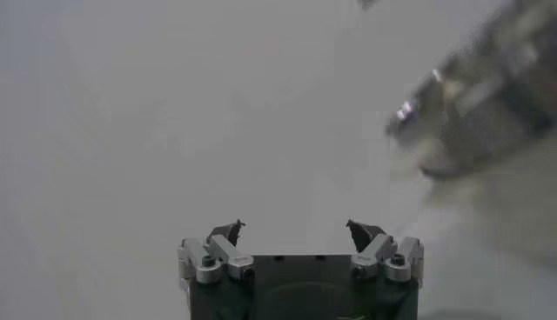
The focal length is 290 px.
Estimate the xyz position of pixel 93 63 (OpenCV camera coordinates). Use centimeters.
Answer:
(-40.5, -22.2, 62.3)

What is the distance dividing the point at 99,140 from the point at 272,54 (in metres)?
0.434

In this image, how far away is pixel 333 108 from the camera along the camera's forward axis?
643 millimetres

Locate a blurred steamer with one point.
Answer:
(474,104)

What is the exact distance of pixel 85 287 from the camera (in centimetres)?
62.9

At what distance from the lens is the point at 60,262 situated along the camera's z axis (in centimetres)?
63.0

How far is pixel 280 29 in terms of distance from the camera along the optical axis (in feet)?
2.155

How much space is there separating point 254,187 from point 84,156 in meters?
0.384

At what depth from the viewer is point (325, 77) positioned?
652 millimetres

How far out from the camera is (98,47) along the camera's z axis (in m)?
0.622

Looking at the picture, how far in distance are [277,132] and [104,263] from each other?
0.481m

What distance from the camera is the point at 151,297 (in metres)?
0.624

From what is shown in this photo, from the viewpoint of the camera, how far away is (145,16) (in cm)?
62.7

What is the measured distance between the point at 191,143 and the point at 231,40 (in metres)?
0.248

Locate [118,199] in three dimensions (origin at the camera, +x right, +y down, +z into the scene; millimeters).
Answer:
(-356, 78, 637)

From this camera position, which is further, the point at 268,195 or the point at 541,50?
the point at 268,195

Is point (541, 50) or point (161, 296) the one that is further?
point (161, 296)
